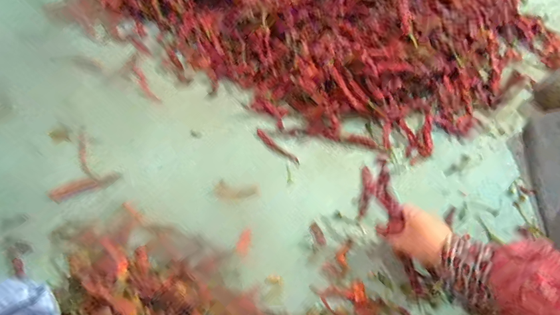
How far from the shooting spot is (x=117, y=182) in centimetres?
60.2

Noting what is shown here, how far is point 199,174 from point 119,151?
14.9 centimetres

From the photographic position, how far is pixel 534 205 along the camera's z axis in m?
0.568

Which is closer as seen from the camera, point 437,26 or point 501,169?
point 501,169

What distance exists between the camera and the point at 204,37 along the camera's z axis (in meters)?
0.770

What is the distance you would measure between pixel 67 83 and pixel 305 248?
550 mm

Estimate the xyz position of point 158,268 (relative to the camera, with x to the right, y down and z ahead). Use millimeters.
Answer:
(-162, 148, 503)

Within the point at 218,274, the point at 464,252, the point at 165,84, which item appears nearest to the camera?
the point at 464,252

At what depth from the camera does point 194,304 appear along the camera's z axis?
479mm

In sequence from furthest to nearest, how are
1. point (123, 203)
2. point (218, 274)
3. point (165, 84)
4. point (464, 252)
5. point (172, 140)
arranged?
point (165, 84) → point (172, 140) → point (123, 203) → point (218, 274) → point (464, 252)

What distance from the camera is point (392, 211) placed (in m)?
0.498

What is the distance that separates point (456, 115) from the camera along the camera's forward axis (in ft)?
2.164

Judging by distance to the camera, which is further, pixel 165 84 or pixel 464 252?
pixel 165 84

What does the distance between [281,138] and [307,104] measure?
0.082 metres

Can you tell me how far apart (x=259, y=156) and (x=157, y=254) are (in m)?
0.222

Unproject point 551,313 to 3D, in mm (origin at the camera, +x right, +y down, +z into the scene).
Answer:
(229, 131, 308)

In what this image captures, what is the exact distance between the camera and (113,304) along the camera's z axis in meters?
0.434

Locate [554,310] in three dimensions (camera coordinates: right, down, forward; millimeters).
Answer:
(229, 128, 305)

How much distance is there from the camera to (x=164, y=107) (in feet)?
2.266

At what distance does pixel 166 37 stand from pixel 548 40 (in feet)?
2.632

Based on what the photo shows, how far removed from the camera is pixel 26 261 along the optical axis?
52.5 cm

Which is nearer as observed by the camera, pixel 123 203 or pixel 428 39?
pixel 123 203

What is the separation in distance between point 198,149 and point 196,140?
0.071 ft
